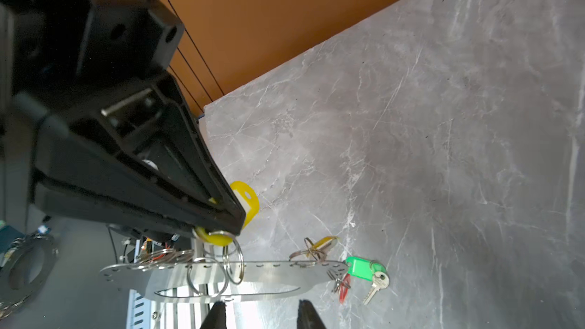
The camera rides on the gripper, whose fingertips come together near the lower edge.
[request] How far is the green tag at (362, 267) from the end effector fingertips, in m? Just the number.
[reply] 0.248
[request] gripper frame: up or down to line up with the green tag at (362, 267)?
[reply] down
